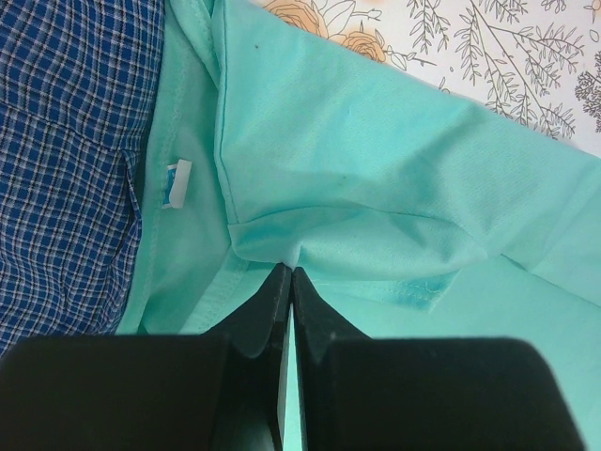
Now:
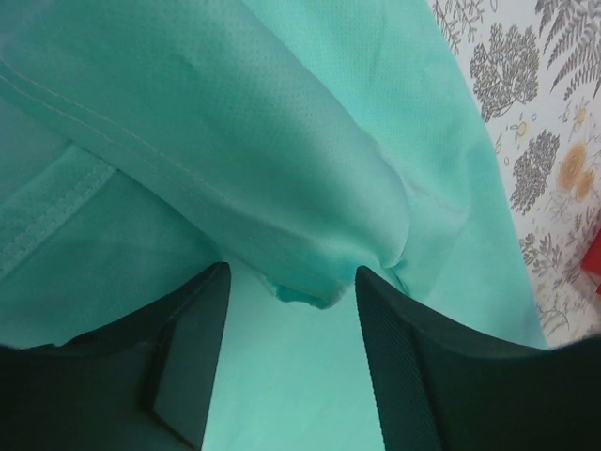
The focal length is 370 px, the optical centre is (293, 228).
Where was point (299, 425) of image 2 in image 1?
hidden
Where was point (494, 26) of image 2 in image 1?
[600, 53]
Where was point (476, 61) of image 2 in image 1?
[582, 86]
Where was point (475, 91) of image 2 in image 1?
[586, 110]
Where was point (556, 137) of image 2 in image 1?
out of view
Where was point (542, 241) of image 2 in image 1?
out of view
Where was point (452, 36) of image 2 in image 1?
[549, 75]
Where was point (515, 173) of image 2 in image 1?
out of view
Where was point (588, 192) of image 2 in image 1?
out of view
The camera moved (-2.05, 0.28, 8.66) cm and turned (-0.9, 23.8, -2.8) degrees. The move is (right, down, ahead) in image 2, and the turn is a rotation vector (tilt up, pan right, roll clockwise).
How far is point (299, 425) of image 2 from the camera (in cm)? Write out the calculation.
Match in image 1: hidden, so can't triangulate
Depth by eye ≈ 21.8 cm
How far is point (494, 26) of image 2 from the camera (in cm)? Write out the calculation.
Match in image 1: (600, 53)
Lens distortion: small
Corrected for the turn = (600, 53) rotated by (0.9, -23.8, 2.8) degrees = (405, 91)
Disparity in x = 405 - 494 = -89 px
Pixels from centre = 405 - 293 = 112 px
Depth = (focal length · move right - pixels from centre · move ahead) / disparity = (370 · (-2.05) - 112 · 8.66) / (-89) = (-758.5 - 969.92) / (-89) = -1728.42 / (-89) = 19.4 cm
